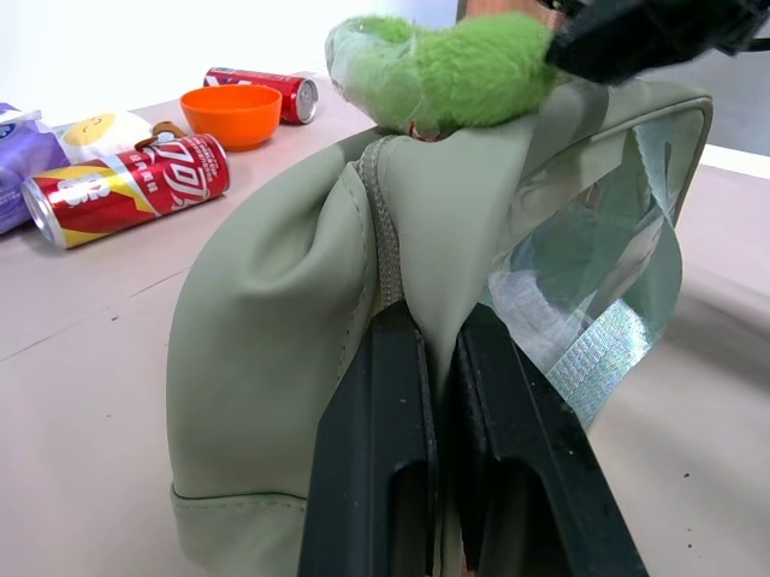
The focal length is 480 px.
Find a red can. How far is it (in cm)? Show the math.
Location: (122, 191)
Opposite edges: (34, 218), (224, 152)
Apparent size = √((224 − 34)² + (218 − 152)²) = 201 px
Actual size ≈ 14.6 cm
Depth = focal length × actual size ÷ apparent size = 480 × 14.6 ÷ 201 = 34.9 cm
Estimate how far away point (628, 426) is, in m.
0.219
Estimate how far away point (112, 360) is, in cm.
25.4
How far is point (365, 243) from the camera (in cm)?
9.6
